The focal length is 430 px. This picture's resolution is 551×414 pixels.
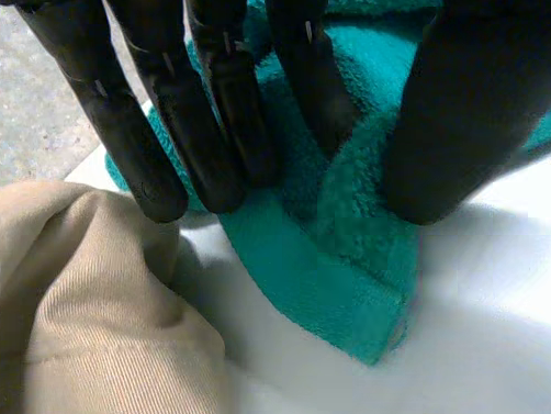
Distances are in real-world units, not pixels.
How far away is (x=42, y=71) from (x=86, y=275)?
51.1 cm

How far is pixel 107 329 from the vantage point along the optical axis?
10.4cm

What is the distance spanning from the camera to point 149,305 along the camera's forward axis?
4.40 inches

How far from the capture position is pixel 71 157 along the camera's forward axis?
55.0 cm

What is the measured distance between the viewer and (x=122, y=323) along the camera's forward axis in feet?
0.35

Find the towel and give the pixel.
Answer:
(353, 239)

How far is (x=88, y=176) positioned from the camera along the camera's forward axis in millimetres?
482

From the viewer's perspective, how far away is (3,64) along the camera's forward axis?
500 millimetres

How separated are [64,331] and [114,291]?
14 mm

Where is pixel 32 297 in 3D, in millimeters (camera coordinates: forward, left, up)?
(108, 61, -23)

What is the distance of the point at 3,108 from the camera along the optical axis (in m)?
0.50

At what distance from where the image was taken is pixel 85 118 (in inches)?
21.82

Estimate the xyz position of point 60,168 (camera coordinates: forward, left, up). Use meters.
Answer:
(0.543, 0.268, 0.048)

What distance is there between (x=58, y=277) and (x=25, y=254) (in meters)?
0.01

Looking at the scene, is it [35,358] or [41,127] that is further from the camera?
[41,127]
